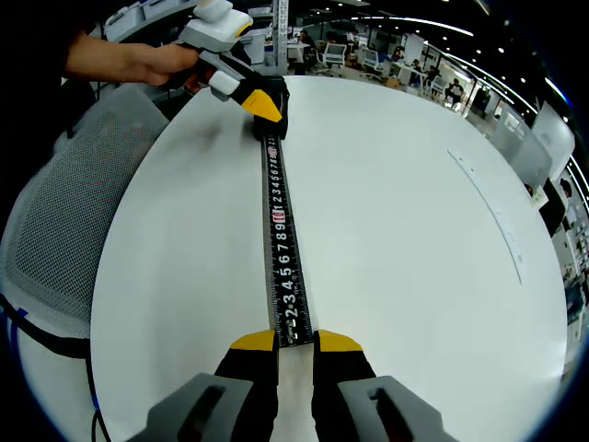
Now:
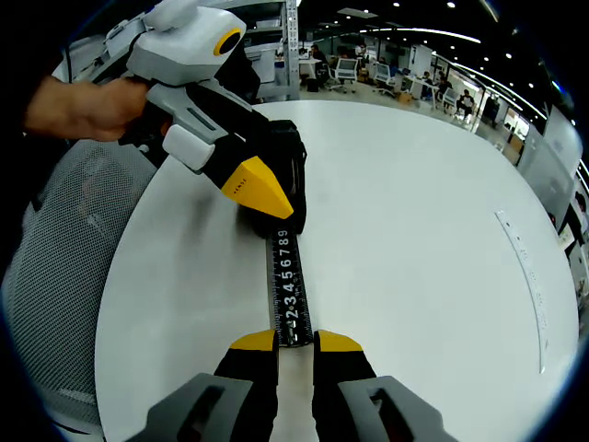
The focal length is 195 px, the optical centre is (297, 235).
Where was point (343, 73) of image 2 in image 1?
[331, 57]
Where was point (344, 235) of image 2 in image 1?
[312, 143]
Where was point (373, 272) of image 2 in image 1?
[332, 160]
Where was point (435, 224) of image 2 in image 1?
[384, 145]
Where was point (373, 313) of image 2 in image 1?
[332, 179]
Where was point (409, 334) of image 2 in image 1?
[363, 194]
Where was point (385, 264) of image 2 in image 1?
[341, 157]
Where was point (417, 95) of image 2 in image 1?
[405, 81]
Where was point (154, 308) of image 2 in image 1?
[173, 190]
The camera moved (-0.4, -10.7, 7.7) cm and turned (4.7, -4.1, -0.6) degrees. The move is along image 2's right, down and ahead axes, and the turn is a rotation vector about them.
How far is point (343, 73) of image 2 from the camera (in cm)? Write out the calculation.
Match in image 1: (331, 57)
Lens distortion: too large to triangulate
Depth: about 282.1 cm
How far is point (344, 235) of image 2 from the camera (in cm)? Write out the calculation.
Match in image 1: (312, 143)
Lens distortion: too large to triangulate
Depth: about 18.0 cm
